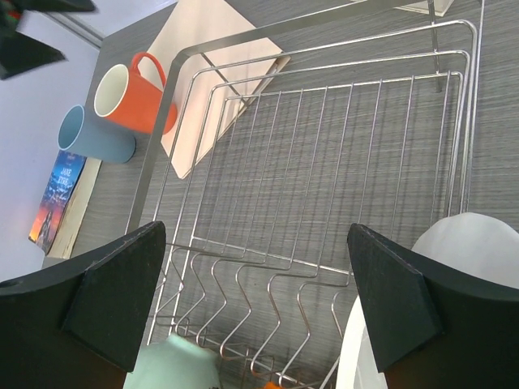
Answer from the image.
If the orange-red mug were nudged away from the picture's centre line, which way would it travel, right or left? left
Which side of centre would the orange-red mug appear on in a copy of this photo wrongly mirrored left-to-right once, right or left? right
